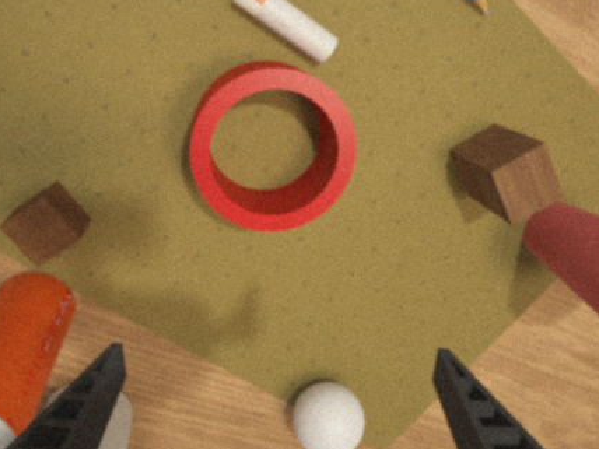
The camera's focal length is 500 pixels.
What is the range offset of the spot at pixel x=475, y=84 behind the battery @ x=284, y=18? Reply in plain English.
With the battery @ x=284, y=18 set to zero depth, the spot at pixel x=475, y=84 sits at 5.8 centimetres.
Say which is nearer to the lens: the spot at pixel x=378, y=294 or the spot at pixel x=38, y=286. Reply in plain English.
In the depth comparison of the spot at pixel x=378, y=294 and the spot at pixel x=38, y=286, the closer one is the spot at pixel x=38, y=286.
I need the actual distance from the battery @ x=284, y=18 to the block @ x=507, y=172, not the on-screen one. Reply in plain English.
Straight-line distance, the battery @ x=284, y=18 to the block @ x=507, y=172: 16.4 centimetres.
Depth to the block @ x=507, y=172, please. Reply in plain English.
The distance from the camera to the block @ x=507, y=172 is 31.2 centimetres.
